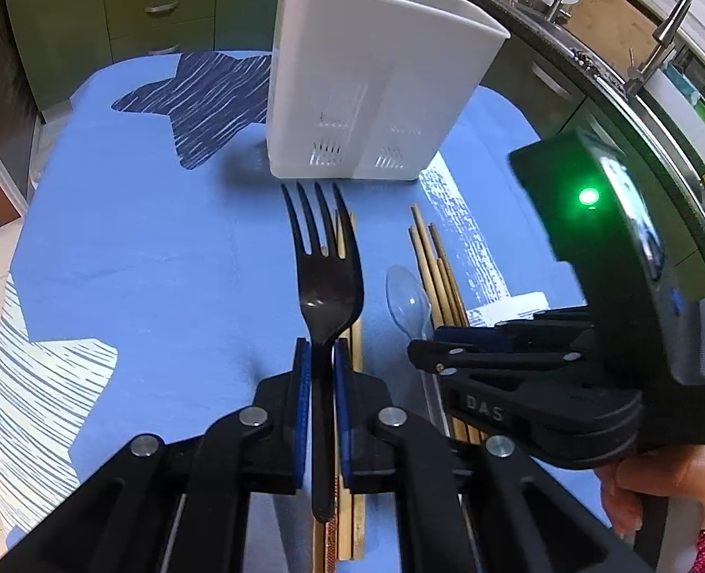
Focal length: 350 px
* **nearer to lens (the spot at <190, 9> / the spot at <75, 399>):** The spot at <75, 399>.
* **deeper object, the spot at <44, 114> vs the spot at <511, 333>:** The spot at <44, 114>.
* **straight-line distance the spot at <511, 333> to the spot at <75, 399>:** 26 centimetres.
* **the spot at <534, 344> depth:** 17 centimetres.
